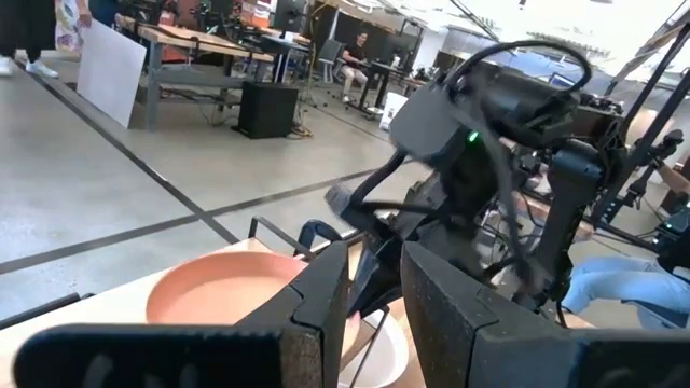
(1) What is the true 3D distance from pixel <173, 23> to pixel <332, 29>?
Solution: ~284.4 cm
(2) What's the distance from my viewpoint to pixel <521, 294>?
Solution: 69.8 cm.
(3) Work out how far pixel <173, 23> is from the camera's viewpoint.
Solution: I'd estimate 311.5 cm.
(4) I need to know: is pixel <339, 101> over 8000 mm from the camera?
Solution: No.
